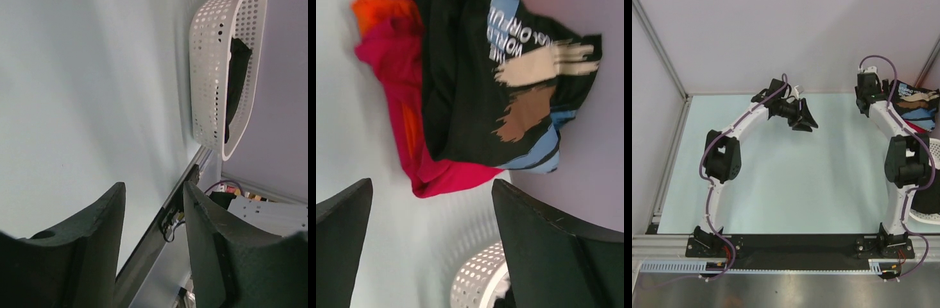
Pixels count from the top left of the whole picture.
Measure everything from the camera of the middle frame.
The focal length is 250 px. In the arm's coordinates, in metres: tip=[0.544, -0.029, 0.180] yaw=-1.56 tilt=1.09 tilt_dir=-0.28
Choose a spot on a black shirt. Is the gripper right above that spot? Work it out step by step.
Black shirt: pixel (469, 83)
Where the gripper would land: (366, 186)
Offset right in the picture ~ 0.056 m
Offset up in the picture ~ 0.086 m
Picture right, in the arm's axes = (cos(yaw), sin(yaw)) = (cos(-1.56), sin(-1.56)) = (0.011, -1.000)
Picture up, in the arm's axes = (-sin(yaw), cos(yaw)) = (1.000, 0.011)
Move = offset right * picture right + offset up * picture up = 0.056 * (0.011, -1.000) + 0.086 * (1.000, 0.011) = (0.087, -0.055) m
Goal = tip + move = (0.544, -0.029) + (0.087, -0.055) = (0.631, -0.084) m
Length of the move = sqrt(0.087**2 + (-0.055)**2) = 0.103 m
Lined up (within 0.02 m)? 0.103 >= 0.02, so no
